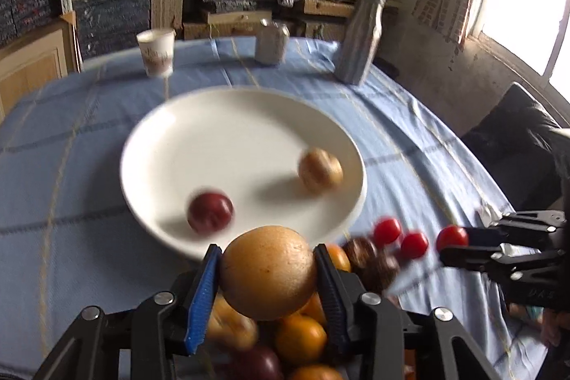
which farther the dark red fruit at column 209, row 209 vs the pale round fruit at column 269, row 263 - The dark red fruit
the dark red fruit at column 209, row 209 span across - 3.9 centimetres
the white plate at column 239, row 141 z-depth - 30.2 centimetres
